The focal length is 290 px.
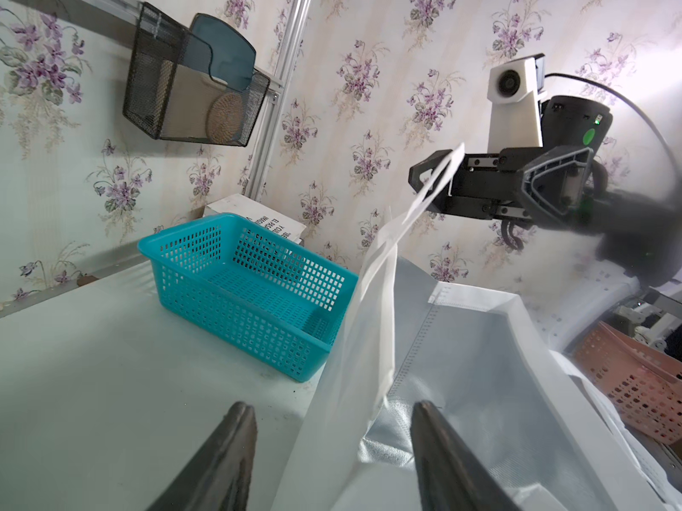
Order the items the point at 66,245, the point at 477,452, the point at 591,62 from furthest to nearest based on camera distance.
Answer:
the point at 591,62 > the point at 66,245 > the point at 477,452

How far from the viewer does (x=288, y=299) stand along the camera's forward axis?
0.631 m

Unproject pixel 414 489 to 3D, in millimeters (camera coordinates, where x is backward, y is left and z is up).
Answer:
(-171, -43, -129)

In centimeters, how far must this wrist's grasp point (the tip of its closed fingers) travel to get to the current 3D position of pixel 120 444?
33.6

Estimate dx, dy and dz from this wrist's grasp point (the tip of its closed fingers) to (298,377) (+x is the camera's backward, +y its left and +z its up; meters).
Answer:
(-0.354, 0.065, -0.129)

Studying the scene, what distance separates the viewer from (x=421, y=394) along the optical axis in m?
0.358

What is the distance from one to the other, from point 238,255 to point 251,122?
0.279m

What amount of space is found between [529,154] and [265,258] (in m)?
0.521

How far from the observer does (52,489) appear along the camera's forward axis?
9.94 inches

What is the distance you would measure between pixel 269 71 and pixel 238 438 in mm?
881

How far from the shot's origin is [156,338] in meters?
0.419

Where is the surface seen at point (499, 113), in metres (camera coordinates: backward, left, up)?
(-0.286, -0.157, 0.133)

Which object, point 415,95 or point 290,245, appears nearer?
point 290,245

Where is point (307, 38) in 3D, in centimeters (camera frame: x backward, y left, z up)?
(-78.9, 9.3, 56.6)

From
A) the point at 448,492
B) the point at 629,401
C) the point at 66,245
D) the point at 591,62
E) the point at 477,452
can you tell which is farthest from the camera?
the point at 629,401

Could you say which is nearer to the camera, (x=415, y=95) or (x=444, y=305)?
(x=444, y=305)

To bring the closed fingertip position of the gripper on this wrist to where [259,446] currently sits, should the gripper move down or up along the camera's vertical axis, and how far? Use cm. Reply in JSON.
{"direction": "down", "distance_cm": 17.1}

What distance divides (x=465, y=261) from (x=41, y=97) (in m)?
0.935

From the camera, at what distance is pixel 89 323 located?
15.61 inches

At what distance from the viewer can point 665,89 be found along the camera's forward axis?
667 mm

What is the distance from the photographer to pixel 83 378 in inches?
13.22

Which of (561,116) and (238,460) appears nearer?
(238,460)

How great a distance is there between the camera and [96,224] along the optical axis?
0.485 meters

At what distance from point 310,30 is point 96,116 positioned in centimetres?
60.0

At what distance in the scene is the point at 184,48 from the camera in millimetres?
392

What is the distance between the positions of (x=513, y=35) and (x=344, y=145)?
0.480 m

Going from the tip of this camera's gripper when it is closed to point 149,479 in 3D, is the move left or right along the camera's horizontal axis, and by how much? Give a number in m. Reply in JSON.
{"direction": "left", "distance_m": 0.190}
